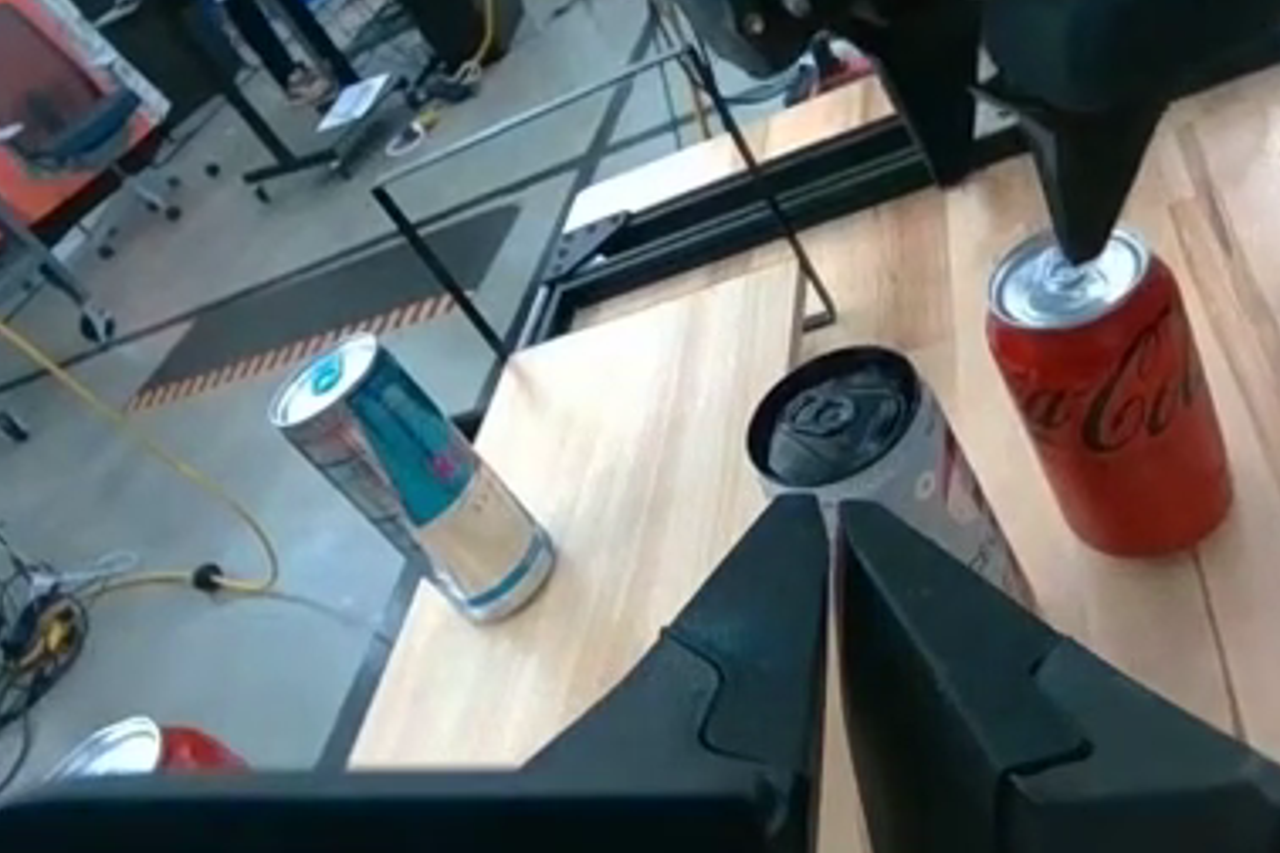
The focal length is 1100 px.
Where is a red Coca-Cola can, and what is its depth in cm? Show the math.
Position in the image: (1092, 326)
Edges: (1026, 418), (1201, 365)
Apparent span = sqrt((1201 - 1026)^2 + (418 - 365)^2) = 183 px
True span: about 6.1 cm
Depth = focal length * true span / apparent span = 1100 * 6.1 / 183 = 36.7 cm
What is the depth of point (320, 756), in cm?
193.2
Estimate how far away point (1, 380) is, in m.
4.252
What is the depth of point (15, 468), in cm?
365.9
